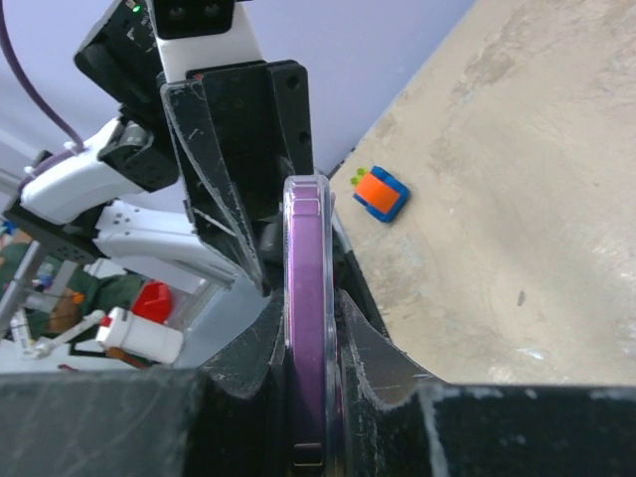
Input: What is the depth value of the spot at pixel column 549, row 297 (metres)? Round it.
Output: 0.36 metres
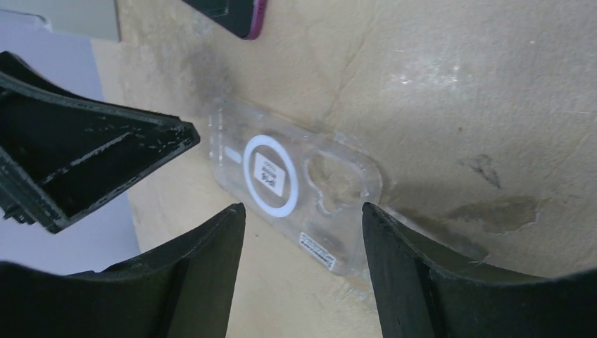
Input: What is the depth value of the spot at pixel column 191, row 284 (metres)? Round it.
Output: 0.08 metres
